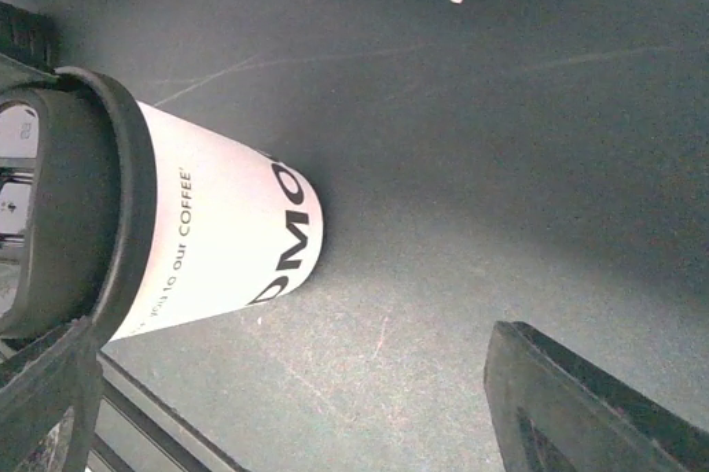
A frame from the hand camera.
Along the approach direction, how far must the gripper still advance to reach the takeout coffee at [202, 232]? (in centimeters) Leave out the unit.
5.8
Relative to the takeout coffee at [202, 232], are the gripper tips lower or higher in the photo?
lower
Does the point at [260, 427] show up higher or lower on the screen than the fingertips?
lower
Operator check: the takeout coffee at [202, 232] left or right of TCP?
left
